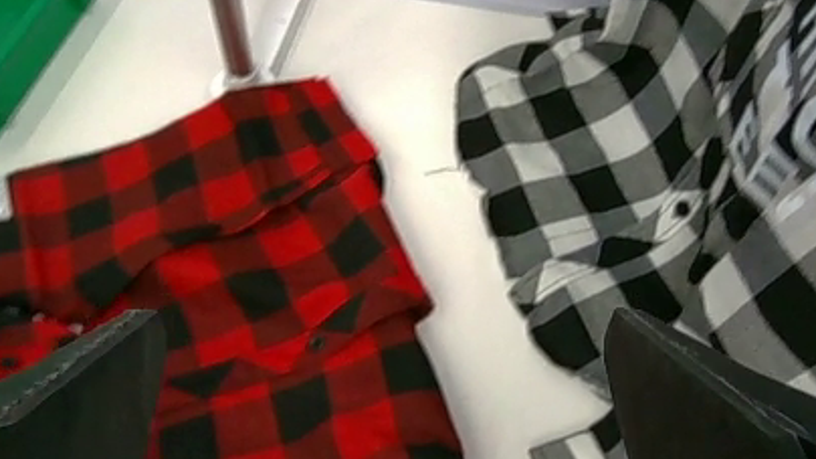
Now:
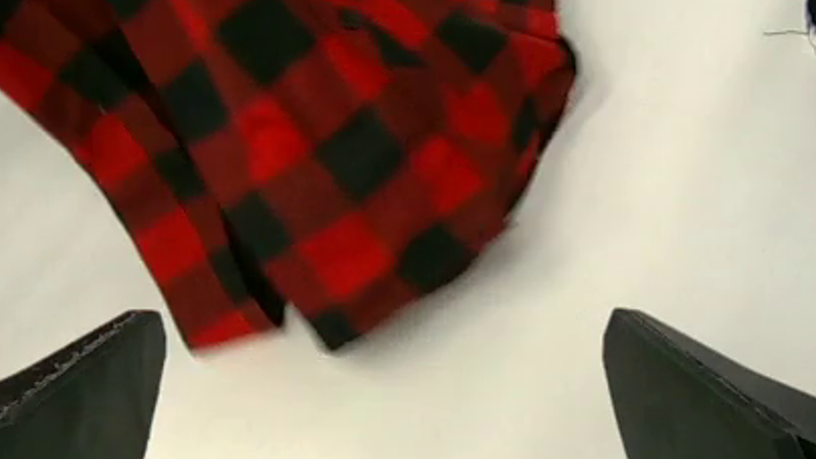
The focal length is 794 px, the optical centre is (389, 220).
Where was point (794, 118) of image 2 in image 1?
[459, 248]
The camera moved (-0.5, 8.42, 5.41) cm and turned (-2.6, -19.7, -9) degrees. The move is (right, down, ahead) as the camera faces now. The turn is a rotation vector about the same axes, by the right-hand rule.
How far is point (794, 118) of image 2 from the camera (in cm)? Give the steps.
Same point in image 1: (459, 248)
Lens distortion: small
Without the rotation = (459, 248) rotated by (2.6, 19.7, 9) degrees = (750, 247)
Shift in y = 247 - 118 = 129 px
Pixels from centre = 247 - 220 = 27 px
Depth = (focal length · move down - pixels from centre · move ahead) / shift = (794 · 8.42 - 27 · 5.41) / 129 = (6685.48 - 146.07) / 129 = 6539.41 / 129 = 50.7 cm
